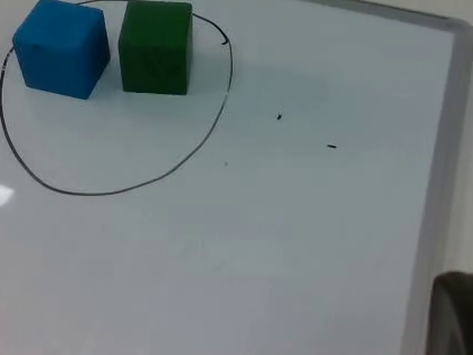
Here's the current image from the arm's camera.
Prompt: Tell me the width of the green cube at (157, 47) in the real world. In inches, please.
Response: Close to 2.0in.

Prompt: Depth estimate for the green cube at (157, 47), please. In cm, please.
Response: I'd estimate 47.4cm.

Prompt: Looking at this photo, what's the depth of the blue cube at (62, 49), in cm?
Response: Looks like 47.5cm.

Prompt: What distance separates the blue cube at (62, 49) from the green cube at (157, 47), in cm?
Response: It's about 6.6cm.

